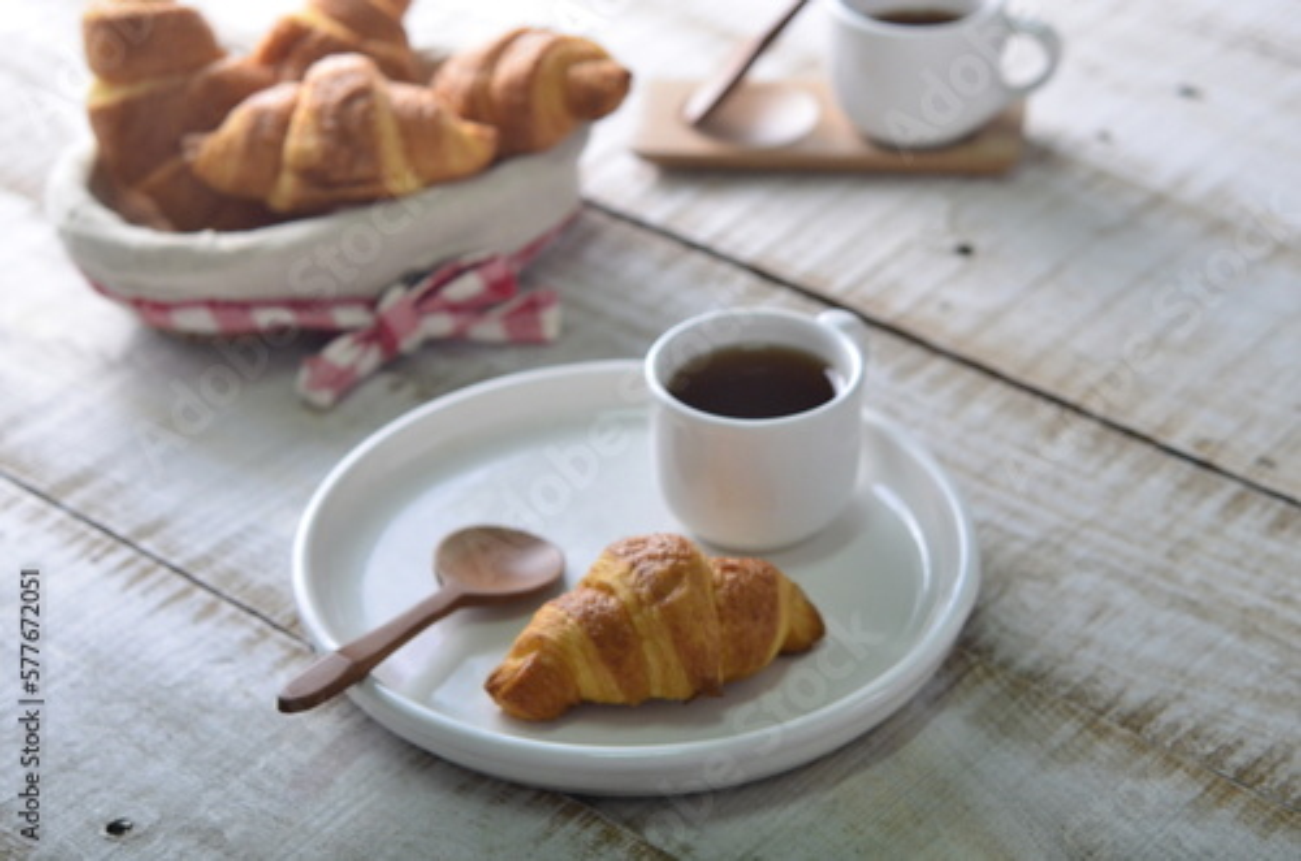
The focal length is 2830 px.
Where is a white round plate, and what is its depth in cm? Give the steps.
Position in the image: (586, 508)
Opposite edges: (295, 544), (956, 633)
Span in pixels = √((956 - 295)² + (633 - 544)²) = 667 px
True span ≈ 23.2 cm
Depth = focal length · true span / span in pixels = 2830 · 23.2 / 667 = 98.4 cm
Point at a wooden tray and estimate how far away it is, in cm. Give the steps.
Position in the image: (800, 133)
Opposite edges: (638, 123), (1018, 154)
Span in pixels = √((1018 - 638)² + (154 - 123)²) = 381 px
True span ≈ 16.5 cm
Depth = focal length · true span / span in pixels = 2830 · 16.5 / 381 = 122.6 cm
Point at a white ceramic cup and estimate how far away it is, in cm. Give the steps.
Position in the image: (758, 451)
Opposite edges: (724, 547), (794, 313)
Span in pixels = √((794 - 724)² + (547 - 313)²) = 244 px
True span ≈ 8.4 cm
Depth = focal length · true span / span in pixels = 2830 · 8.4 / 244 = 97.4 cm
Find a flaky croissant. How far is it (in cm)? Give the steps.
Position in the image: (654, 630)
Opposite edges: (487, 680), (802, 591)
Span in pixels = √((802 - 487)² + (680 - 591)²) = 327 px
True span ≈ 10.5 cm
Depth = focal length · true span / span in pixels = 2830 · 10.5 / 327 = 90.9 cm
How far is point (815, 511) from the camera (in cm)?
98.0
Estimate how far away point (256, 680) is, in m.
0.958
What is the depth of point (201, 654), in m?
0.970
